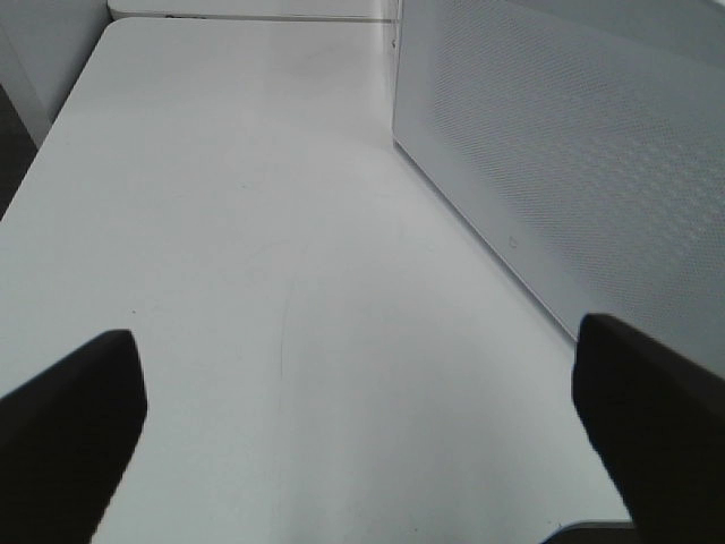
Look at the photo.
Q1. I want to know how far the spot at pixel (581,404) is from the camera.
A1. It's 122 millimetres away.

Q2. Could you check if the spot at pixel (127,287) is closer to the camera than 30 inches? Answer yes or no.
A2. yes

